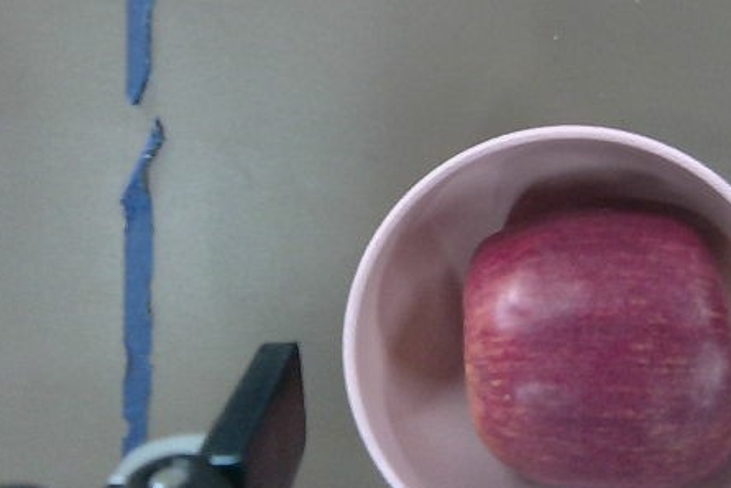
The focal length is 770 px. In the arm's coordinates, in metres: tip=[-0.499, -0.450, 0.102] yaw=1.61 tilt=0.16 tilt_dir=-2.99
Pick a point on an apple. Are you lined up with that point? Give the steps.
Apple: pixel (605, 385)
Where the gripper would land: (526, 333)
Offset right in the picture: about 0.019 m
Offset up in the picture: about -0.013 m
Picture right, in the arm's axes = (cos(yaw), sin(yaw)) = (cos(1.61), sin(1.61)) = (-0.039, 0.999)
Picture up, in the arm's axes = (-sin(yaw), cos(yaw)) = (-0.999, -0.039)
Move = offset right * picture right + offset up * picture up = 0.019 * (-0.039, 0.999) + (-0.013) * (-0.999, -0.039) = (0.012, 0.019) m
Target = tip + move = (-0.499, -0.450) + (0.012, 0.019) = (-0.487, -0.431) m
Length of the move = sqrt(0.012^2 + 0.019^2) = 0.022 m
Lined up (within 0.02 m)? 0.022 >= 0.02, so no
